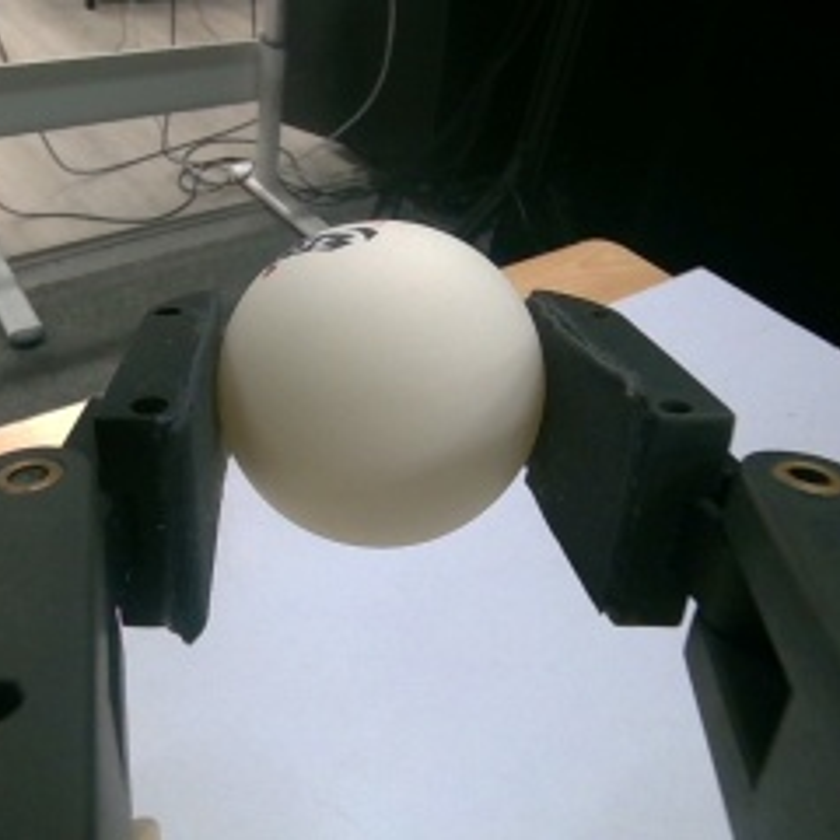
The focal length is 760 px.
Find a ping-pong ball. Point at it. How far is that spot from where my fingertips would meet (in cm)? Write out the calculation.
Where the fingertips would meet: at (358, 387), depth ≈ 10.8 cm
Ping-pong ball: at (379, 369), depth ≈ 9.5 cm
Ahead = object depth - fingertip depth = 9.5 - 10.8 = -1.3 cm
Right of the fingertips ≈ 0.2 cm
Down from the fingertips ≈ -0.2 cm
Straight-line distance = √(ahead² + right² + down²) = √((-1.3)² + 0.2² + (-0.2)²) = 1.3 cm
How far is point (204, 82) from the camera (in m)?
1.858
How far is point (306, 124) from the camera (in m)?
2.116
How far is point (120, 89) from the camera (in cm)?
173.2
